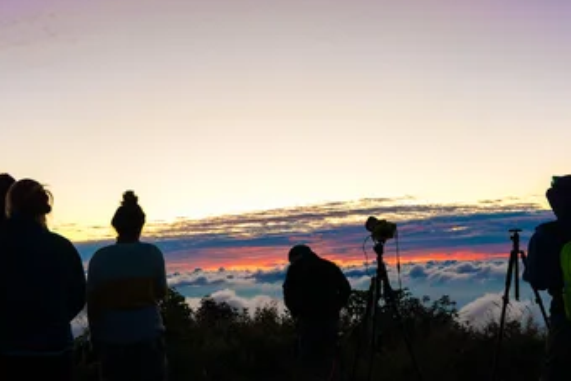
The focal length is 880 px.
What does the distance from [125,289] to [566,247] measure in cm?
354

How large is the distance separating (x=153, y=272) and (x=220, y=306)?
12042 mm

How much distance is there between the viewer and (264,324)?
1684 cm

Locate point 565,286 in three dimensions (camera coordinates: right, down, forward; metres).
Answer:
(2.26, 0.77, 7.15)

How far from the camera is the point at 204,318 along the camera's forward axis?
18021 millimetres

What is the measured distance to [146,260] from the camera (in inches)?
263

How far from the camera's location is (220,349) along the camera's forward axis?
1372cm

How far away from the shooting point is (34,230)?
5.47 meters

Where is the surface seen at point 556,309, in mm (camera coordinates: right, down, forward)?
(2244, 986, 7323)

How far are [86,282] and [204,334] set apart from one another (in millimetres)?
8951

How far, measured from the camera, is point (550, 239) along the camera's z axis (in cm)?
731

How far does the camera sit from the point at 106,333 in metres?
6.59

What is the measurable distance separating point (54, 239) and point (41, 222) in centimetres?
14

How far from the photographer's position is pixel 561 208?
24.1 feet

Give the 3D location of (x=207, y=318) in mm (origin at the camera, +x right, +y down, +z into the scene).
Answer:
(-1610, 2623, 18053)

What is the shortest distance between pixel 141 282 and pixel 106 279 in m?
0.27

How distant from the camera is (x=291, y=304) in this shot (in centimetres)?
1234
